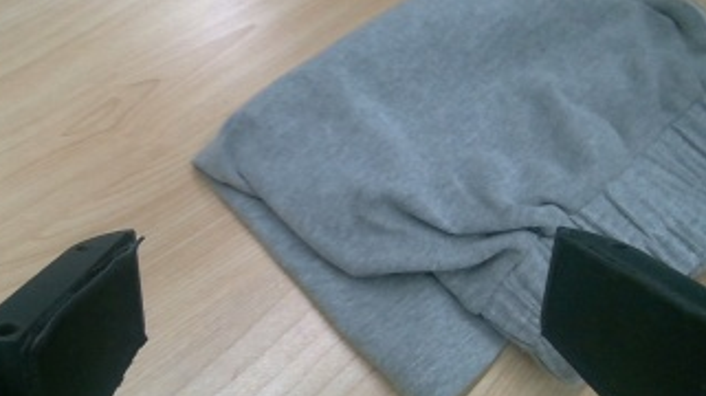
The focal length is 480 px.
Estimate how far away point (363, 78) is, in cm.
22.9
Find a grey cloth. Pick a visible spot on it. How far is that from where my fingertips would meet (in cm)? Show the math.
Where the fingertips would meet: at (334, 255), depth ≈ 11.4 cm
Grey cloth: at (533, 106), depth ≈ 21.2 cm
Ahead = object depth − fingertip depth = 21.2 − 11.4 = 9.8 cm
Right of the fingertips ≈ 9.7 cm
Down from the fingertips ≈ -6.0 cm
Straight-line distance = √(ahead² + right² + down²) = √(9.8² + 9.7² + (-6.0)²) = 15.0 cm
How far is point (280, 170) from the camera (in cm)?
21.7
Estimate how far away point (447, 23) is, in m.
0.231
